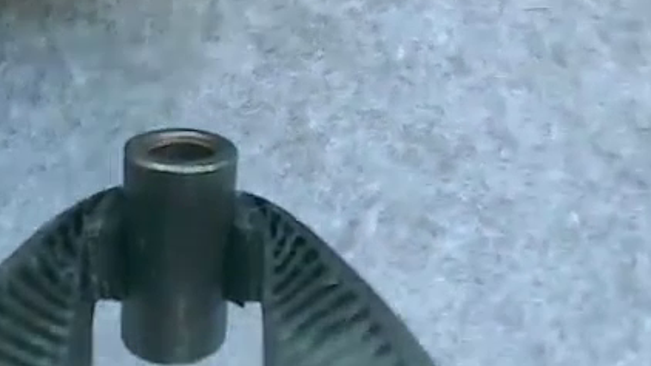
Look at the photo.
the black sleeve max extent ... 4.0 cm
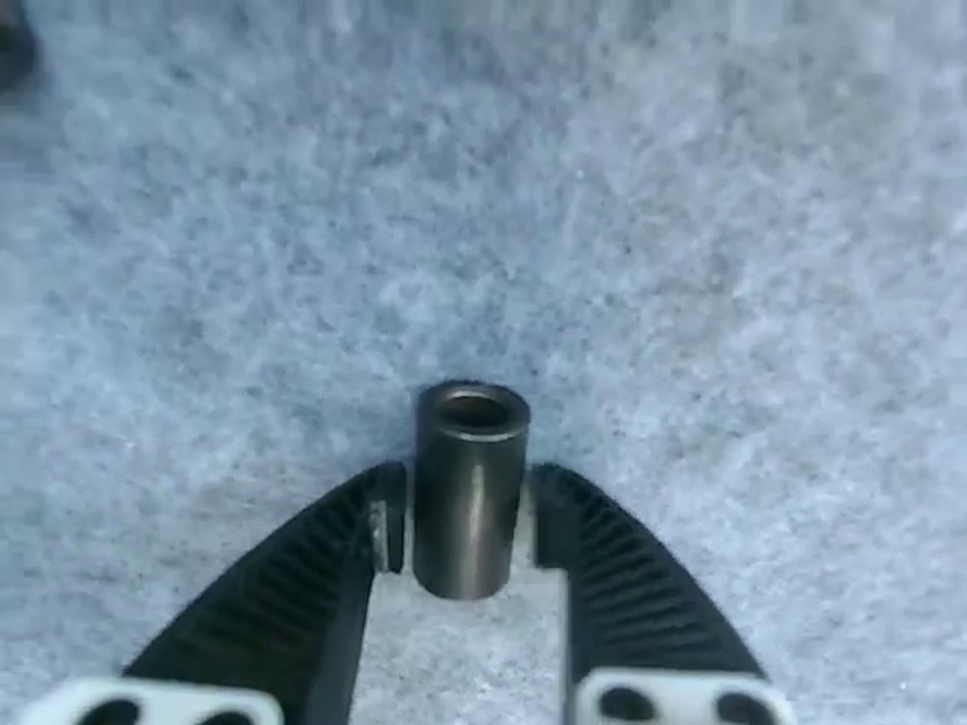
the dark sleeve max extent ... 3.8 cm
